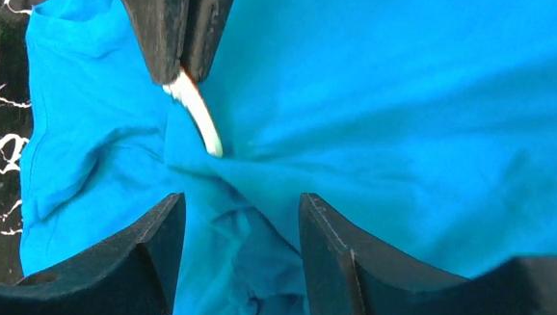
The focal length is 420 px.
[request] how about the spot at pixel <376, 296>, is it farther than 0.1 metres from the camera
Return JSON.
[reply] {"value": false}
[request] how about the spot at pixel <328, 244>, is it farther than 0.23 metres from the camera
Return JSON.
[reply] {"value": false}
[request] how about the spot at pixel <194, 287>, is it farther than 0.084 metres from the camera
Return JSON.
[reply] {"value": true}
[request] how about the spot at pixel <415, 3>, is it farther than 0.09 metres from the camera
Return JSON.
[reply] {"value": true}
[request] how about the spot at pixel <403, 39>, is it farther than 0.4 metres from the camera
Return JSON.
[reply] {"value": false}
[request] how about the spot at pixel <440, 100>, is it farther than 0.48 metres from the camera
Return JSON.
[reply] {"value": false}
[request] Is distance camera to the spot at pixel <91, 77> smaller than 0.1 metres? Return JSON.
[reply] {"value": false}
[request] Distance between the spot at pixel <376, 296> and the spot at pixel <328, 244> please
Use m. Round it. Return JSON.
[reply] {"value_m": 0.03}
